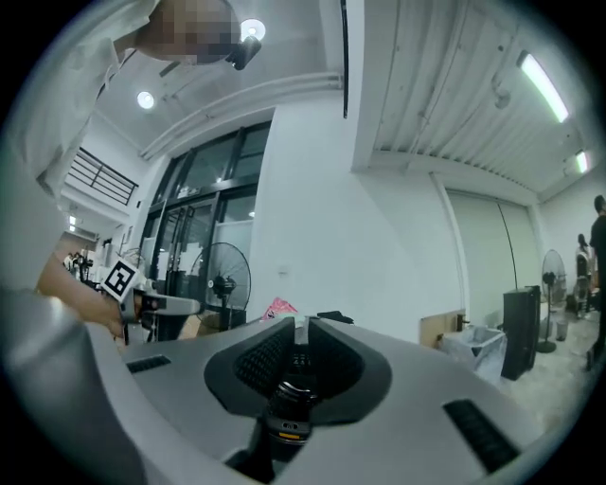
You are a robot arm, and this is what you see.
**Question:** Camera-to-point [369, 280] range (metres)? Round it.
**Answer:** Approximately 1.3 m.

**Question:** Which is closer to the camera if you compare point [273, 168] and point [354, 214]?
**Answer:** Point [354, 214].

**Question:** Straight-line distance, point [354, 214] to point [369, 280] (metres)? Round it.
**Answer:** Approximately 0.7 m.

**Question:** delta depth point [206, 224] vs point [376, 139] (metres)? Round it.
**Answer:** Approximately 0.8 m.

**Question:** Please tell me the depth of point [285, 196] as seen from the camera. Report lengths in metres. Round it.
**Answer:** Approximately 1.7 m.

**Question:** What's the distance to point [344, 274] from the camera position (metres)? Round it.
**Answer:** Approximately 1.4 m.

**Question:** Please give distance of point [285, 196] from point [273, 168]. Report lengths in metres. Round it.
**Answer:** Approximately 0.6 m.

